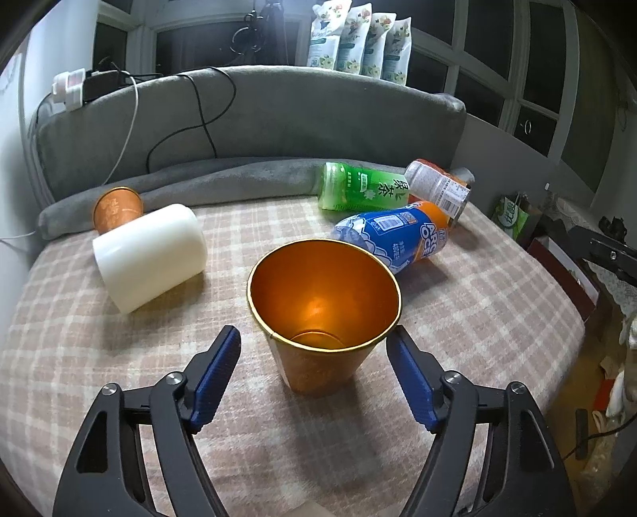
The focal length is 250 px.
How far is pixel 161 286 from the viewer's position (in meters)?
0.178

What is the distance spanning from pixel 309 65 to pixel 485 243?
519 millimetres

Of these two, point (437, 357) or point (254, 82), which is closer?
point (437, 357)

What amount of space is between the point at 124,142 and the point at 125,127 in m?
0.025

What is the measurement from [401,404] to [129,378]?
0.665 feet

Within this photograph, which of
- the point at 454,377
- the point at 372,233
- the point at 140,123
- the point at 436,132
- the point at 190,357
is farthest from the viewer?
the point at 436,132

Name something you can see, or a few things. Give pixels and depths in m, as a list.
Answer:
- pink plaid blanket (478, 318): 0.207 m
- rolled grey blanket (239, 183): 0.316 m

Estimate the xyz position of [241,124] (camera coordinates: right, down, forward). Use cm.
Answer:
(-10.5, -20.5, 30.5)

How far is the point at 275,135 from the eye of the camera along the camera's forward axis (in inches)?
13.10

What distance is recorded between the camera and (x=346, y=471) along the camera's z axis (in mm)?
110

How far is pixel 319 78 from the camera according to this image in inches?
11.33

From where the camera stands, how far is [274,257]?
13.0 cm

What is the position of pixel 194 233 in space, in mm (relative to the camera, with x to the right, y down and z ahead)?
(-99, -26, 186)

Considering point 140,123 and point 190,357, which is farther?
point 140,123

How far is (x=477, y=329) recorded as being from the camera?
196 mm

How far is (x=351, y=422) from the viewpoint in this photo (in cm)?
13.6

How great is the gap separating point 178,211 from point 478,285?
12.80 inches

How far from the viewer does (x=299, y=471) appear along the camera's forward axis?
10.9cm
